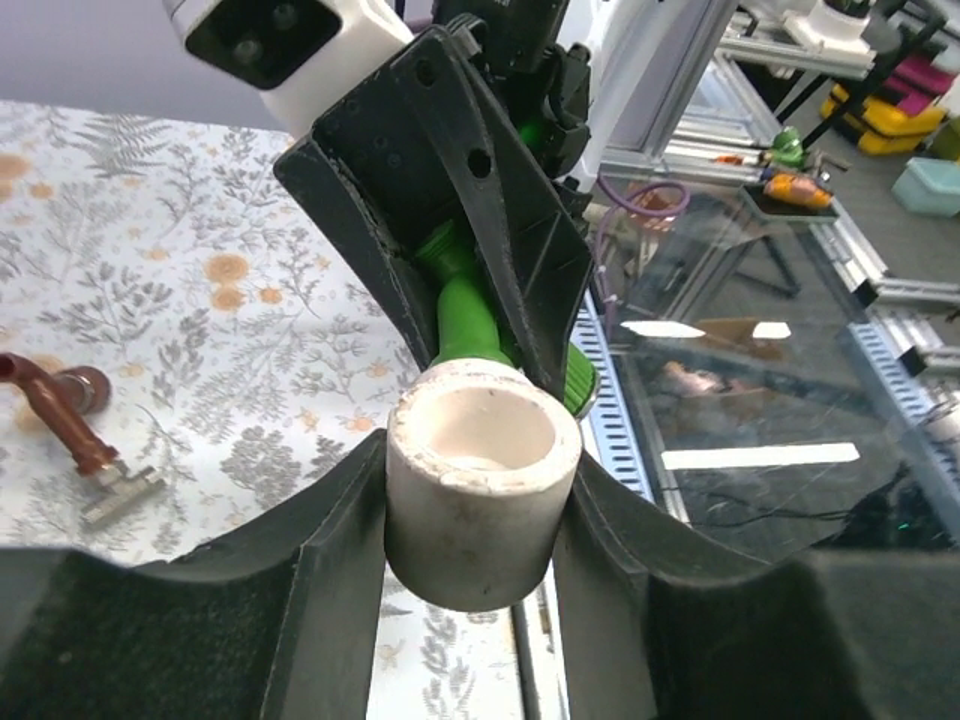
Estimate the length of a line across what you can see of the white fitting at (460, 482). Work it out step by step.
True span ≈ 3.1 cm
Edge pixels: (386, 461), (561, 511)
Apparent span = √((561 - 386)² + (511 - 461)²) = 182 px
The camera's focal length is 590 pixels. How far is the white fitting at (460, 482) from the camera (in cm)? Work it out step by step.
Depth = focal length × true span / apparent span = 590 × 3.1 / 182 = 10.0 cm
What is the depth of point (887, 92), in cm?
298.0
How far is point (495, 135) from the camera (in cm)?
20.2
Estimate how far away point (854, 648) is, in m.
0.031
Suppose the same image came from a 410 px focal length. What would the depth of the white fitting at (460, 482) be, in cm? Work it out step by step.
Depth = focal length × true span / apparent span = 410 × 3.1 / 182 = 7.0 cm
